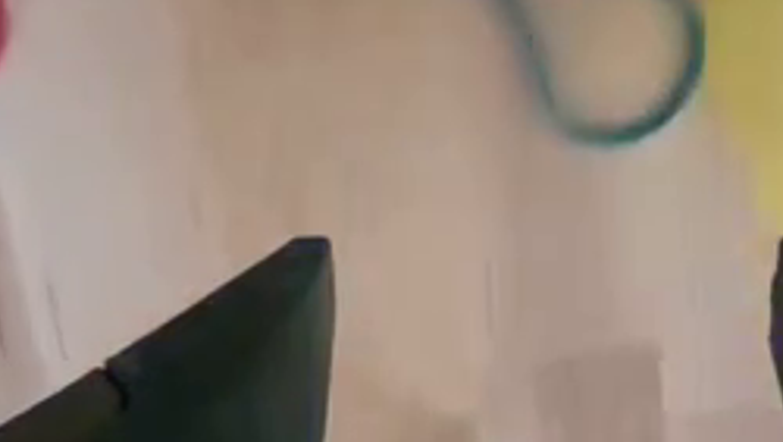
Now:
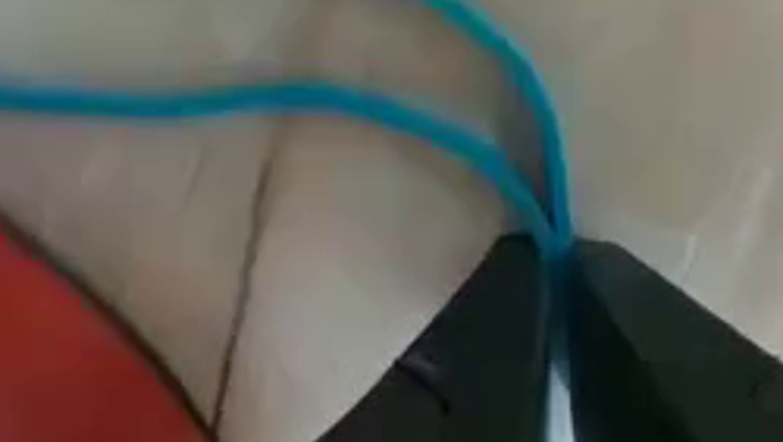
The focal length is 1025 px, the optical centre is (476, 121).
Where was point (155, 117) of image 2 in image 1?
out of view
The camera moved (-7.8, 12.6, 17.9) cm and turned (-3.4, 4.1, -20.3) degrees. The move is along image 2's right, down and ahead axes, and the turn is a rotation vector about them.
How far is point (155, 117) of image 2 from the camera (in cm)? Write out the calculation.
Match in image 1: out of view, so can't triangulate
Depth by eye ≈ 8.2 cm
